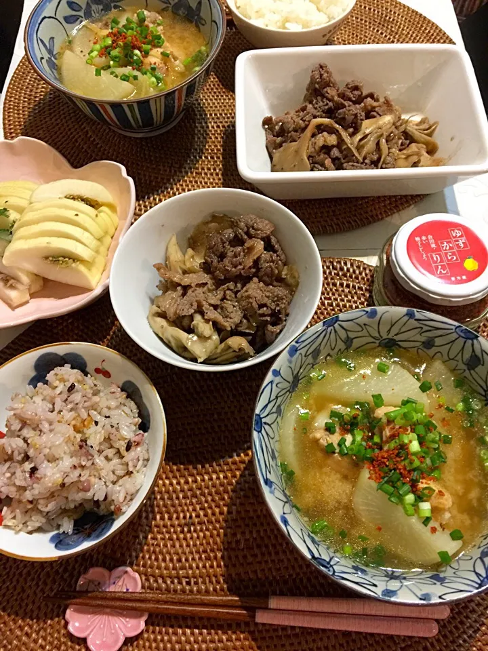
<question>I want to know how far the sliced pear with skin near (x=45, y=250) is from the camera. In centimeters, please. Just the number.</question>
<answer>38.1</answer>
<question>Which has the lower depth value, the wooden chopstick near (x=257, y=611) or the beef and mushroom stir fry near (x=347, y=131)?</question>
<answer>wooden chopstick</answer>
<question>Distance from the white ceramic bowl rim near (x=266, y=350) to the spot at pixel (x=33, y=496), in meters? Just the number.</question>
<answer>0.156</answer>
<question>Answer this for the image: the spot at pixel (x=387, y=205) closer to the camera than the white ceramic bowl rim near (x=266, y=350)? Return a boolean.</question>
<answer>false</answer>
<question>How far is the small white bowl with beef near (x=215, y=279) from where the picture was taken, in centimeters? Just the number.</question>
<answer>38.1</answer>
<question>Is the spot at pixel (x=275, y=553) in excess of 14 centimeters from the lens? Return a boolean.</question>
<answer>true</answer>
